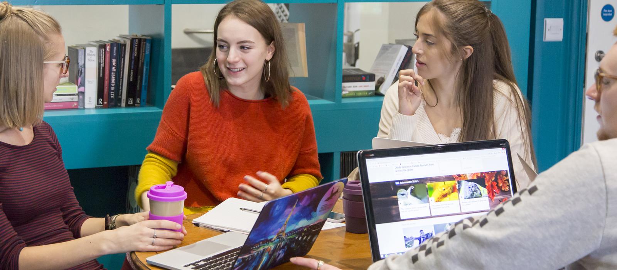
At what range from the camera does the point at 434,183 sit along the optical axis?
1366mm

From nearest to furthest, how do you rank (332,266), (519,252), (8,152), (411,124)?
1. (519,252)
2. (332,266)
3. (8,152)
4. (411,124)

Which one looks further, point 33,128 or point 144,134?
point 144,134

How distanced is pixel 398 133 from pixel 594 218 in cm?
122

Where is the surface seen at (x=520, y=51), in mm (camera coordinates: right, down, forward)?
(1096, -435, 3223)

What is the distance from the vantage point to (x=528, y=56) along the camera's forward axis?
3.32 meters

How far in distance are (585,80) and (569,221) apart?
2.85m

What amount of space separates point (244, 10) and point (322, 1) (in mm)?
738

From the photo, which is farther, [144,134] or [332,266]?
[144,134]

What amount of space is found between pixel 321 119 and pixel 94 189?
3.82 feet

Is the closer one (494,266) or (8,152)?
(494,266)

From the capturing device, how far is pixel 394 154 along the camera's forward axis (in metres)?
1.34

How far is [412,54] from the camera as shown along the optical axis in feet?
10.3

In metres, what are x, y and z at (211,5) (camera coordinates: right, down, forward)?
(-0.59, -0.78, 3.77)

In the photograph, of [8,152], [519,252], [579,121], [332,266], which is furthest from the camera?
[579,121]

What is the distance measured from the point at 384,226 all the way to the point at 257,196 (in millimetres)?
690

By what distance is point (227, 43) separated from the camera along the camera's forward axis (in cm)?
211

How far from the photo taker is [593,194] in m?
0.86

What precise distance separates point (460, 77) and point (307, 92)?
1054 millimetres

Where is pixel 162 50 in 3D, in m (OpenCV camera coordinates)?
(-0.61, -0.35, 2.62)

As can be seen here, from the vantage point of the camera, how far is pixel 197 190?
2.16m

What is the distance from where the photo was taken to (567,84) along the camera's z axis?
3.48m

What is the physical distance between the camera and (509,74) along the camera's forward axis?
2.25m
